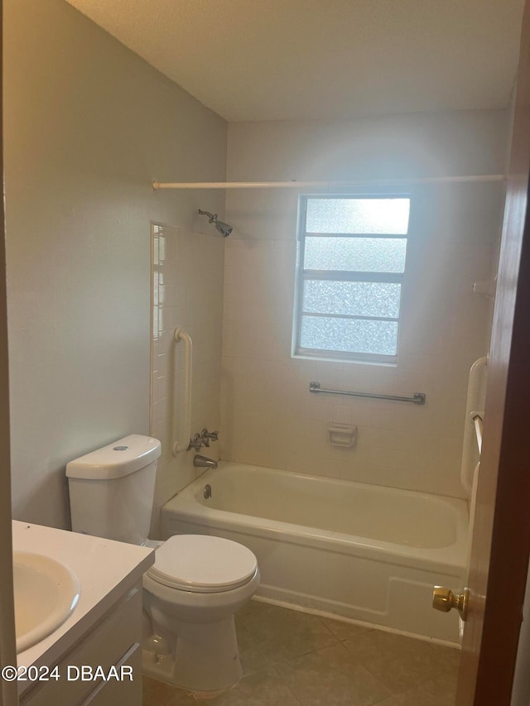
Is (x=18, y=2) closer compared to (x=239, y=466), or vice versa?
(x=18, y=2)

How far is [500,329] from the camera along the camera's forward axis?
729 millimetres

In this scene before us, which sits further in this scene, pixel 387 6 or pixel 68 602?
pixel 387 6

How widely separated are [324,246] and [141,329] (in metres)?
1.32

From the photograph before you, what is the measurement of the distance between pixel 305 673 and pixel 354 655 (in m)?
0.25

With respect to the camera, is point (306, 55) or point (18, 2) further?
point (306, 55)

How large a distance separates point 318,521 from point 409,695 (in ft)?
3.74

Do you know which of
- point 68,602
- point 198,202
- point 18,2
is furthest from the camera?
point 198,202

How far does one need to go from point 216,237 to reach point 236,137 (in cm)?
61

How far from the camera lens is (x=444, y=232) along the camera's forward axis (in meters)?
2.76

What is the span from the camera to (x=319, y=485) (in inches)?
122

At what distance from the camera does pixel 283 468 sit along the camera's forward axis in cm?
320

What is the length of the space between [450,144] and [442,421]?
1.48 metres

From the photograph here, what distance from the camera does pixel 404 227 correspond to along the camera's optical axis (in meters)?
2.93

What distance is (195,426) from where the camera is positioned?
117 inches

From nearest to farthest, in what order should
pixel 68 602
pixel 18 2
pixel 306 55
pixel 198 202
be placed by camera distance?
pixel 68 602 → pixel 18 2 → pixel 306 55 → pixel 198 202

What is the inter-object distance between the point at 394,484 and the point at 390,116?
80.7 inches

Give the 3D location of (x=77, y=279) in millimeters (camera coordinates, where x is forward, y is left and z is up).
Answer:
(1880, 684, 269)

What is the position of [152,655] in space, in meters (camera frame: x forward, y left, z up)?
(2.11, 0.46, -1.24)

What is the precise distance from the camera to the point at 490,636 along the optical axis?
0.60m

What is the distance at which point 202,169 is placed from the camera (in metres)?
2.79

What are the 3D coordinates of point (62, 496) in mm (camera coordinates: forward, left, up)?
(1894, 743, -526)

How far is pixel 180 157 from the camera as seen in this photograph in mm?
2551
